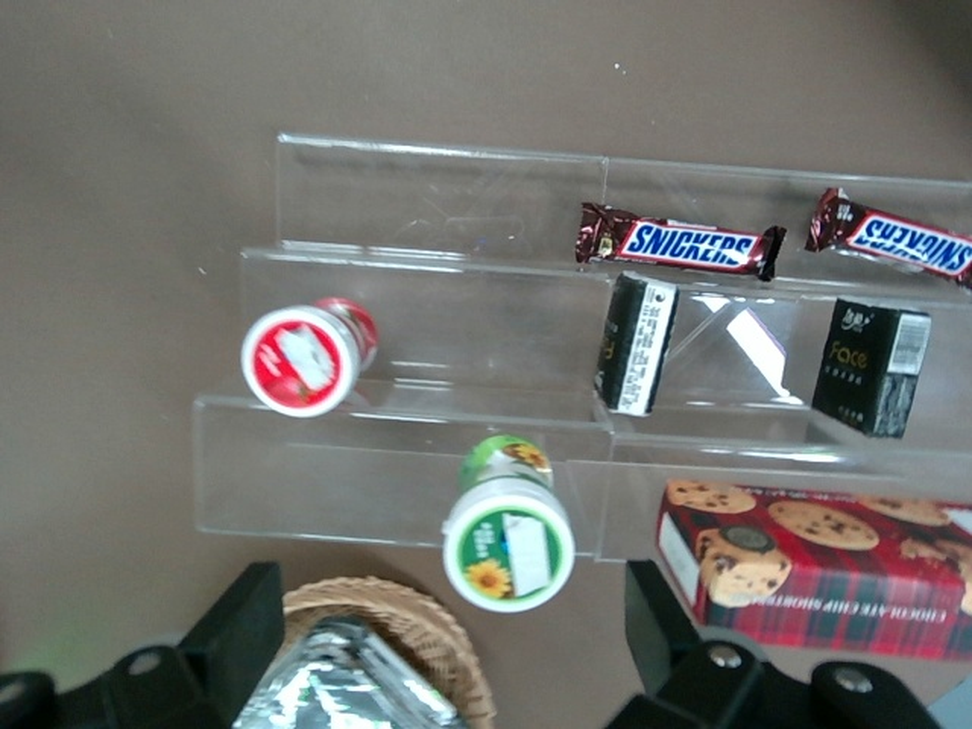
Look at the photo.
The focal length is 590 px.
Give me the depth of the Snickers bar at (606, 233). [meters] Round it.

0.41

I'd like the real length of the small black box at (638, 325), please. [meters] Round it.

0.08

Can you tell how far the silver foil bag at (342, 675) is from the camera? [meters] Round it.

0.44

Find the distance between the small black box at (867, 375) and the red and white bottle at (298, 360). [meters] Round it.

0.31

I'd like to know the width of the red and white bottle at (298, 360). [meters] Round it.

0.05

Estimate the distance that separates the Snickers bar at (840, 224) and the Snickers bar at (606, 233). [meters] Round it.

0.17

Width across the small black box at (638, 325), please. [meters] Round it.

0.04

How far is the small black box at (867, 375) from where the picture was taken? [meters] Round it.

0.33

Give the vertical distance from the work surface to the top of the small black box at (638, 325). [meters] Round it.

0.14

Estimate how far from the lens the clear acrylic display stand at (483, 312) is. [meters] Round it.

0.43

